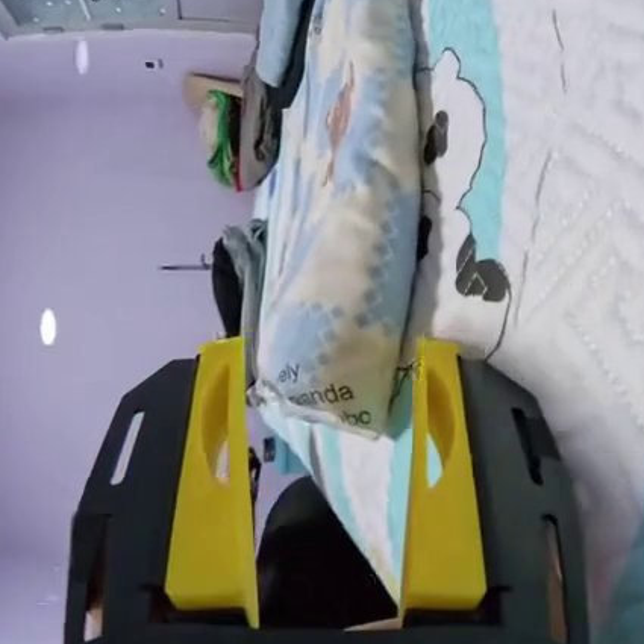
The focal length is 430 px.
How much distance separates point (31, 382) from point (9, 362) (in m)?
0.195

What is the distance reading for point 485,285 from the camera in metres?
0.144

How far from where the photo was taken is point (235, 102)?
84.96 inches

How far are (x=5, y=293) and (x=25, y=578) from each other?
2044 millimetres

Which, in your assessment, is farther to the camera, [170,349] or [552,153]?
[170,349]

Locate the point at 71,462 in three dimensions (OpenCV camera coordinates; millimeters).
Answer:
(-1658, 905, 2455)

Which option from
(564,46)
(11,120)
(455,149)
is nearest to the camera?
(564,46)

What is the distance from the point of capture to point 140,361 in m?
2.507

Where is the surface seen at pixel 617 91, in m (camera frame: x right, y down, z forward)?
(0.073, -0.058, 0.083)

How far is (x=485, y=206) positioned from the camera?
0.477ft

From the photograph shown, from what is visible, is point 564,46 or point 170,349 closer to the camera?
point 564,46

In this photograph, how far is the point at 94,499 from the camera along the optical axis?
0.072m

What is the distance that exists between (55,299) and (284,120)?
7.508 ft

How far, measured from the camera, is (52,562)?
2.461m

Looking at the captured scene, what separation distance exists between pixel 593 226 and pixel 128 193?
2741 millimetres

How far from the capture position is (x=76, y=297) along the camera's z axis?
7.862 ft

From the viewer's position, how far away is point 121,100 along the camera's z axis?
90.59 inches

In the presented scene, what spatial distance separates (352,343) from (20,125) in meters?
3.109

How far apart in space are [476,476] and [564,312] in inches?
2.17

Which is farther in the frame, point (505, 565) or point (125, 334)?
point (125, 334)

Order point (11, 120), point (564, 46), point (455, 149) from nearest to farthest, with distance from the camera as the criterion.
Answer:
point (564, 46)
point (455, 149)
point (11, 120)

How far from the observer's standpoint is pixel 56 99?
2.162 metres

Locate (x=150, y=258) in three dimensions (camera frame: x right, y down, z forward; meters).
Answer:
(-1.040, -0.392, 2.476)
